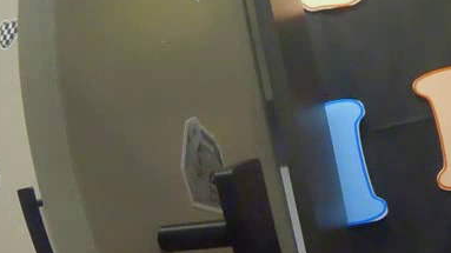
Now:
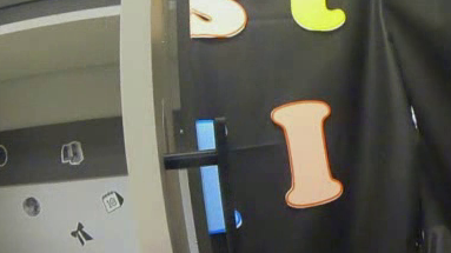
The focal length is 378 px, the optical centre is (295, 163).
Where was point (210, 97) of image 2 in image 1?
[342, 72]
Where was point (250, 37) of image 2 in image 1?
[375, 2]
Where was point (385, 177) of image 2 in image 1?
out of view
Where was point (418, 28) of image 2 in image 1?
out of view
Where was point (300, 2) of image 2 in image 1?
out of view
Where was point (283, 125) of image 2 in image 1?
[428, 97]
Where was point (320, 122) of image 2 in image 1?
out of view
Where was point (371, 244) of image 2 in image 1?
out of view
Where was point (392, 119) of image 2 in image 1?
out of view
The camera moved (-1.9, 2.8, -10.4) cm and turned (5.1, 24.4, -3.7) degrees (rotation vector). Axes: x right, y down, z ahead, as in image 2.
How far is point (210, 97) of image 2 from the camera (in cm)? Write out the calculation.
Match in image 1: (342, 72)
Lens distortion: too large to triangulate
Estimated depth: about 90.6 cm
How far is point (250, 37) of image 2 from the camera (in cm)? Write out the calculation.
Match in image 1: (375, 2)
Lens distortion: too large to triangulate
Estimated depth: about 94.8 cm
